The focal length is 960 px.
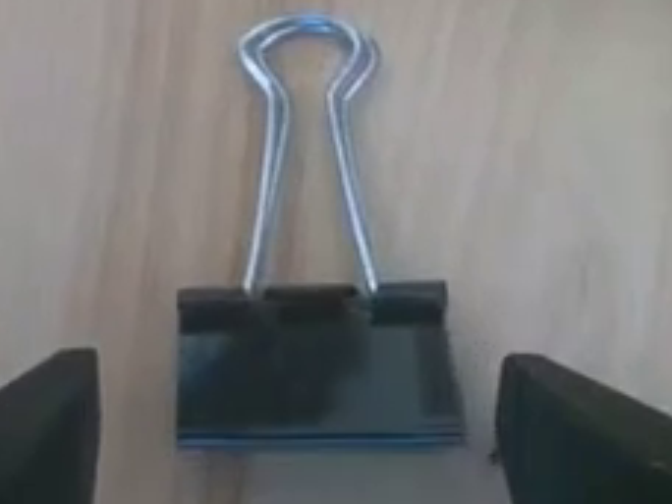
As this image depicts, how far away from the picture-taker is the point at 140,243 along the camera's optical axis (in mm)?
123

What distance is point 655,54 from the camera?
131mm

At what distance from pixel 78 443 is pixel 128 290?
3.5 centimetres

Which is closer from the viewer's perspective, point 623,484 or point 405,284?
point 623,484

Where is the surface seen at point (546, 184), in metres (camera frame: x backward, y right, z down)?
(-0.127, 0.027, -0.009)

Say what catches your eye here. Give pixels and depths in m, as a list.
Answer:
- black binder clip (319,366): 0.114 m

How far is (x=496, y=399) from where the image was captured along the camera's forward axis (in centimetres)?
12.3

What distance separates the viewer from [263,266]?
12.3 cm

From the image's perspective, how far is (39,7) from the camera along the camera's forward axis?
12.6 cm

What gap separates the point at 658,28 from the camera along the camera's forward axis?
0.131 m

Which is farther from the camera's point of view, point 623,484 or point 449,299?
point 449,299

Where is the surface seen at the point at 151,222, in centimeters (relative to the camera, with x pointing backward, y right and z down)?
(-12.3, -2.4, -0.4)

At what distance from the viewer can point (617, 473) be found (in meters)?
0.084

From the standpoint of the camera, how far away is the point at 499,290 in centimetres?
12.5

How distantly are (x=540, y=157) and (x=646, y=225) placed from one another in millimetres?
16

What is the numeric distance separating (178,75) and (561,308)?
5.8cm
